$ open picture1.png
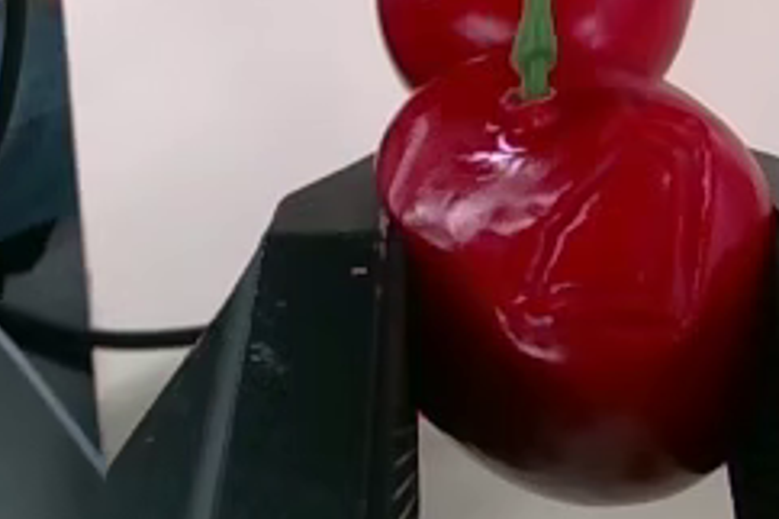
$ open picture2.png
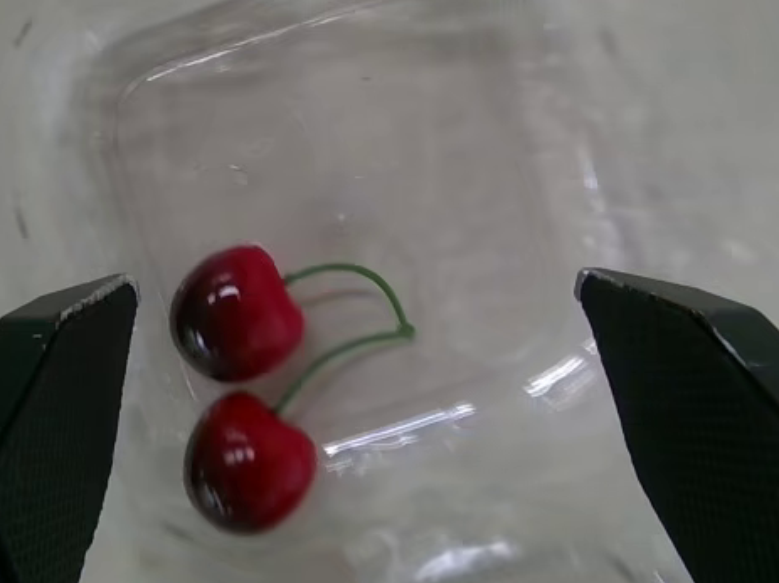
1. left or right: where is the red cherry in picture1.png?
Right
